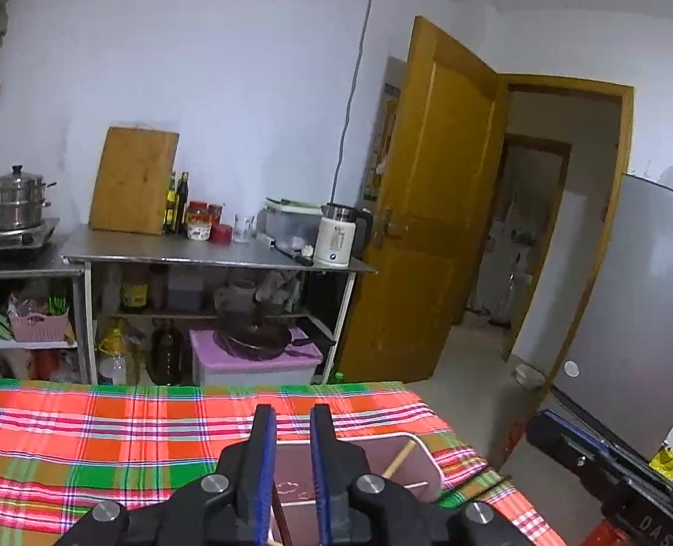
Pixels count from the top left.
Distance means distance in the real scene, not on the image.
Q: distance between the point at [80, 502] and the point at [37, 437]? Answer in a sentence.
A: A string stretched from the point at [80, 502] to the point at [37, 437] would measure 13.3 cm.
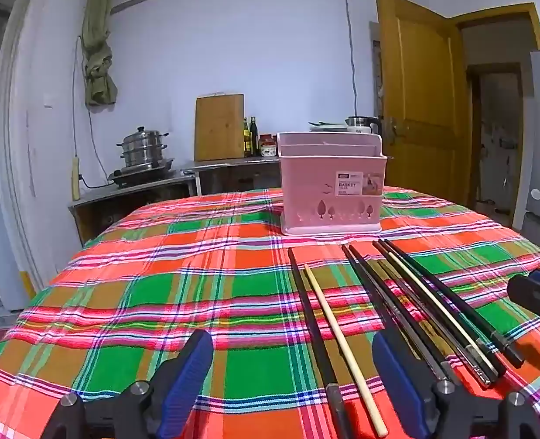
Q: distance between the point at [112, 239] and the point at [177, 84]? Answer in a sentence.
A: A string stretched from the point at [112, 239] to the point at [177, 84] would measure 154.2 cm.
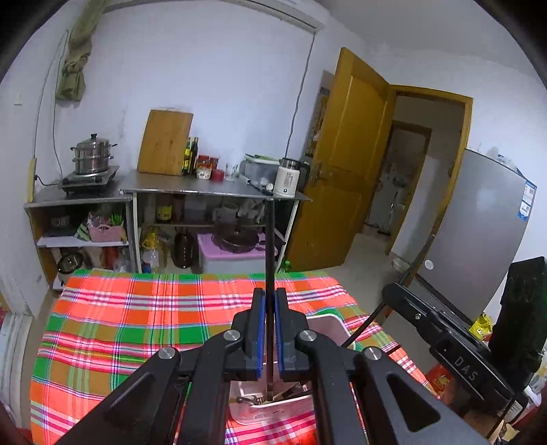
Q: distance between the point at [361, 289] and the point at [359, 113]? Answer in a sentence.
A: A string stretched from the point at [361, 289] to the point at [359, 113] would measure 159.5 cm.
